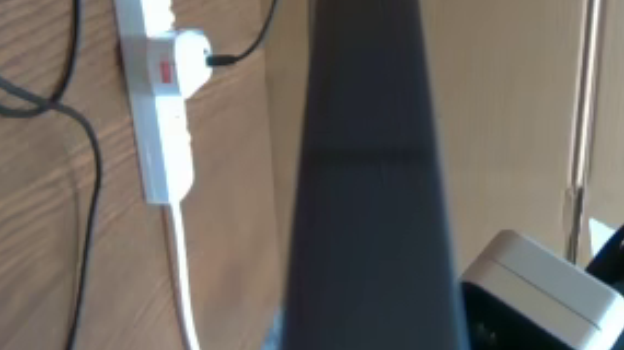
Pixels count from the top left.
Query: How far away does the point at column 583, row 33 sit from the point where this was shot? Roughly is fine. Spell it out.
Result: Eight hundred ninety-one millimetres
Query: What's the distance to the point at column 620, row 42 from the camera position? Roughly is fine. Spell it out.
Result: Eight hundred eighty-four millimetres
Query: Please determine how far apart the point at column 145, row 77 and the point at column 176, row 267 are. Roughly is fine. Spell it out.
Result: Two hundred millimetres
